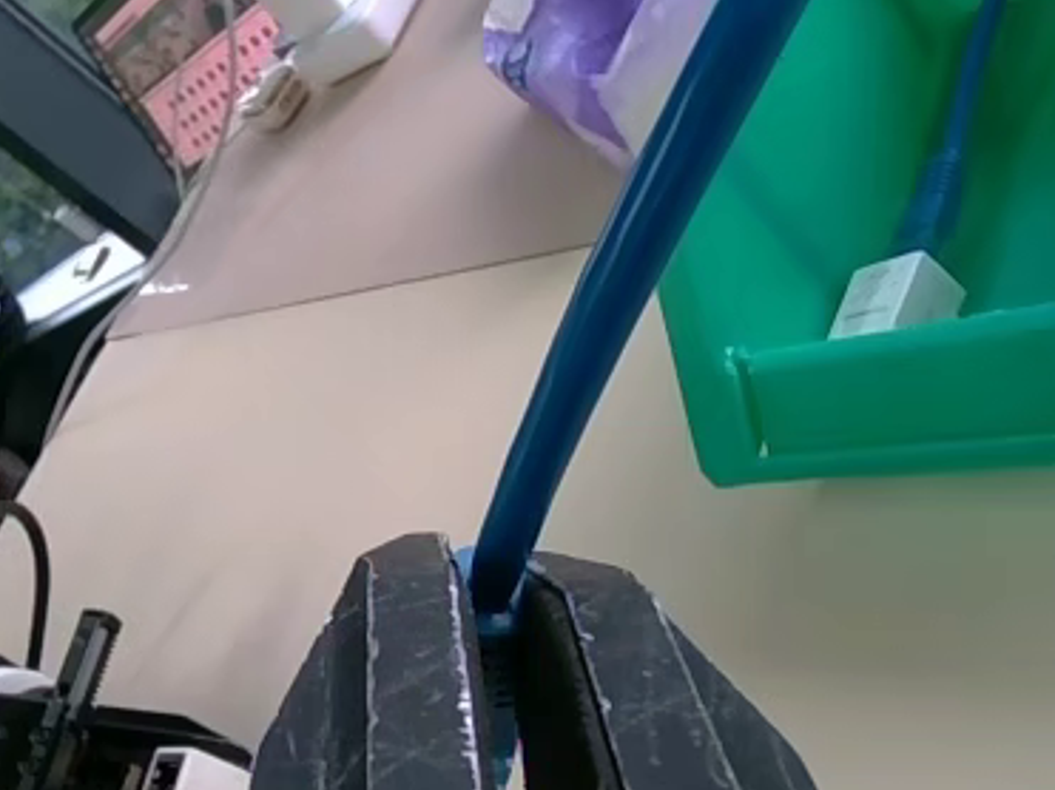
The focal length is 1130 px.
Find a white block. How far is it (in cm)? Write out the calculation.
Pixel: (900, 296)
Edges: (839, 306), (953, 281)
Apparent span = √((953 − 839)² + (306 − 281)²) = 117 px
True span ≈ 2.4 cm
Depth = focal length × true span / apparent span = 1130 × 2.4 / 117 = 23.2 cm
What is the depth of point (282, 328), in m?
0.527
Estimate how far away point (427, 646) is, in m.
0.077
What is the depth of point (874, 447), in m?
0.221
